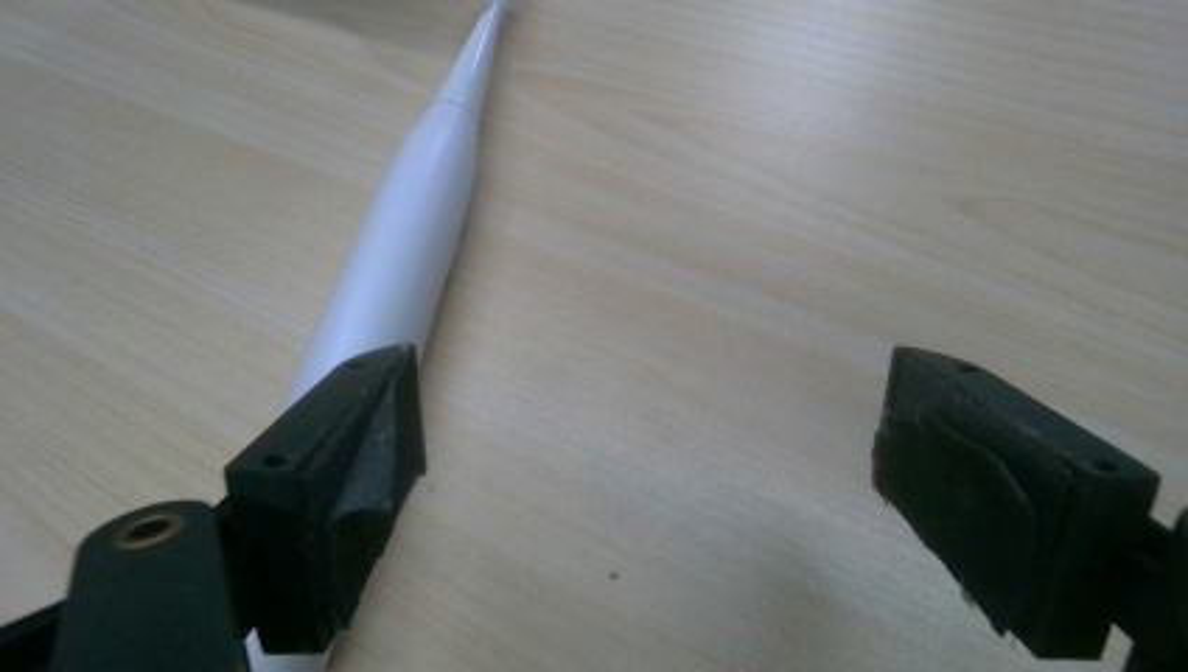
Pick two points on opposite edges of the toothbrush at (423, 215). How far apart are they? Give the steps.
True span ≈ 2.3 cm
Opposite edges: (377, 195), (459, 231)
Apparent span = √((459 - 377)² + (231 - 195)²) = 90 px
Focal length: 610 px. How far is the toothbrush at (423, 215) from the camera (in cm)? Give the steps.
Depth = focal length · true span / apparent span = 610 · 2.3 / 90 = 15.6 cm
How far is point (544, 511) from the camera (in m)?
0.136
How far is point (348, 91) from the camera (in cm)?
21.3
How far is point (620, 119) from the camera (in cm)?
19.7
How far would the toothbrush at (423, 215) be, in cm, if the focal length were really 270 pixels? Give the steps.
Depth = focal length · true span / apparent span = 270 · 2.3 / 90 = 6.9 cm
